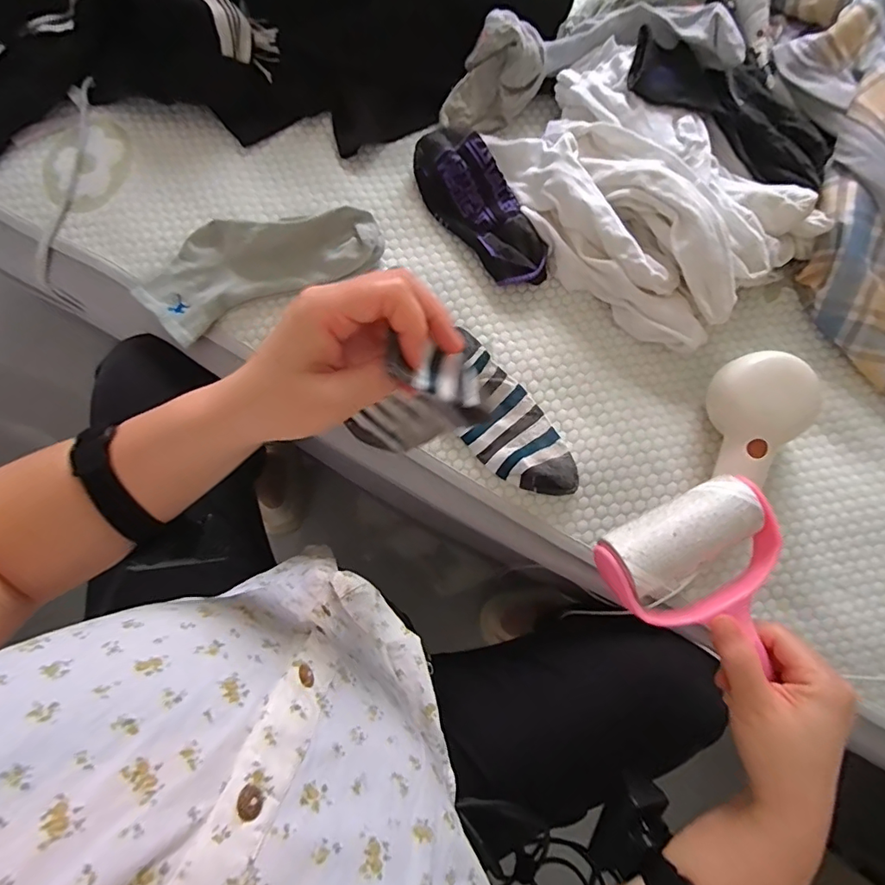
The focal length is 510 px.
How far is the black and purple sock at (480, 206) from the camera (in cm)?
49.6
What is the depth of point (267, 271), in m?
0.466
